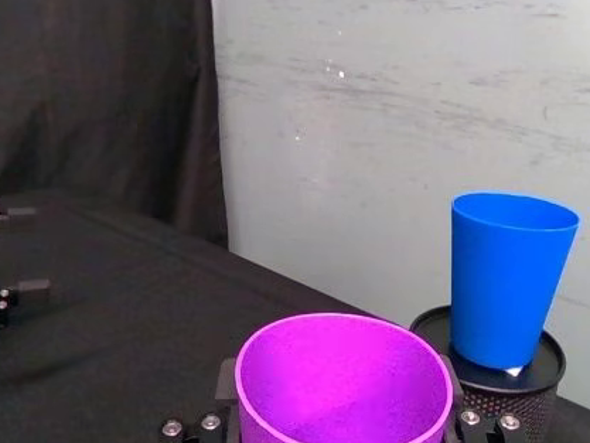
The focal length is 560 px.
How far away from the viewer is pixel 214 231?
3.358 feet

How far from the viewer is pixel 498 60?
2.152 feet

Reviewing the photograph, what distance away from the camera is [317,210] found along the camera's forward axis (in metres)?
0.93

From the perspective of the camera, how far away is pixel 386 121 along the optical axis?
0.79m

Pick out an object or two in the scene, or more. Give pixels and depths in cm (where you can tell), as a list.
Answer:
- blue cup (510, 276): 27.1 cm
- purple cup (341, 406)

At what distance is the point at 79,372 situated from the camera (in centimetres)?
43.0

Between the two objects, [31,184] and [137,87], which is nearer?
[31,184]

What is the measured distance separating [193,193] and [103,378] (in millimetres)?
626

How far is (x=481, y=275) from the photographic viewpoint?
278mm

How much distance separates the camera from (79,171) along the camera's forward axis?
853 mm

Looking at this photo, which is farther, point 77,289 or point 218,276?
point 218,276

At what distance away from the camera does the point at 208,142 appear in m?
1.00

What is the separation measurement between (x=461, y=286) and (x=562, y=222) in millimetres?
62

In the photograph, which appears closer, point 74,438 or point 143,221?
point 74,438

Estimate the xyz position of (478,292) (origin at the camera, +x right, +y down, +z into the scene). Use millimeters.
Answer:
(93, 36, 283)

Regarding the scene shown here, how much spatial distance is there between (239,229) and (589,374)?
63.9cm

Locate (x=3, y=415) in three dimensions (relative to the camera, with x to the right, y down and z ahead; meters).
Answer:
(-0.199, 0.132, 0.383)

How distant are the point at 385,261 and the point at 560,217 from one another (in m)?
0.56
